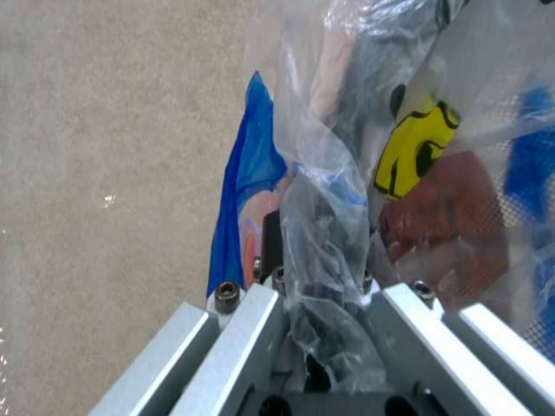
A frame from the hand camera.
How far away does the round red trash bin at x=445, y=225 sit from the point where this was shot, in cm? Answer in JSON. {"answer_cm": 20.3}
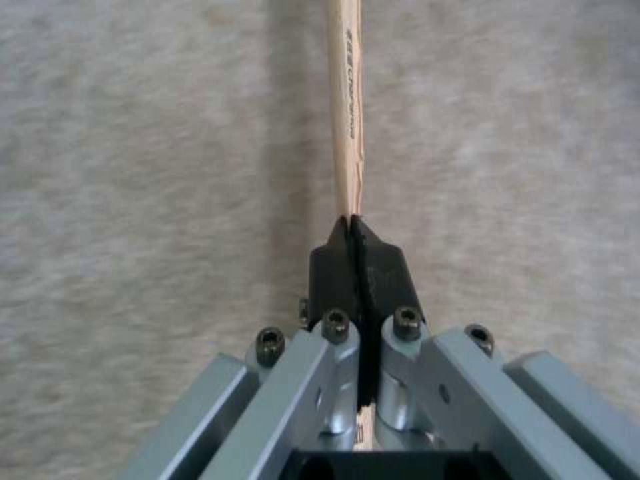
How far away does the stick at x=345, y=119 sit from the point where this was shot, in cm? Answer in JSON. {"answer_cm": 13.2}
